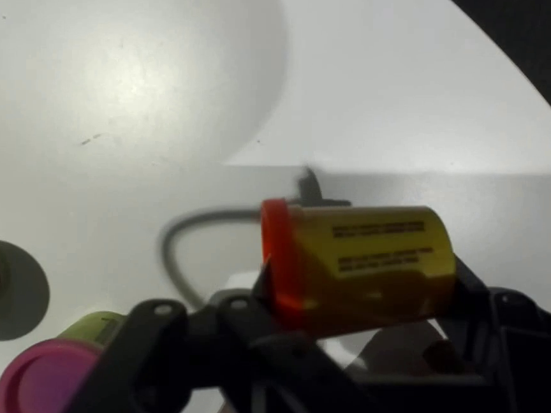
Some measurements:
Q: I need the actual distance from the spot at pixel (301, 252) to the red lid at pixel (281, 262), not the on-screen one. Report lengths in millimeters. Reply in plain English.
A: The actual distance between the spot at pixel (301, 252) and the red lid at pixel (281, 262) is close to 7 millimeters.
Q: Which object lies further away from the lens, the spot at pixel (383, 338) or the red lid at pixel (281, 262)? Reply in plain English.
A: Between the spot at pixel (383, 338) and the red lid at pixel (281, 262), the one lying at greater depth is the spot at pixel (383, 338).
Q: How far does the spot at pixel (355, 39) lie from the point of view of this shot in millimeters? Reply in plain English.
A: From the lens, the spot at pixel (355, 39) is about 224 millimeters away.
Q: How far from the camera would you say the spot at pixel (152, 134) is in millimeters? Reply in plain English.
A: By my estimate, the spot at pixel (152, 134) is 228 millimeters from the camera.
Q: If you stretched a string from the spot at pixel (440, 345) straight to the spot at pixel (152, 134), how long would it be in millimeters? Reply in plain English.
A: Going straight from the spot at pixel (440, 345) to the spot at pixel (152, 134) covers 176 millimeters.
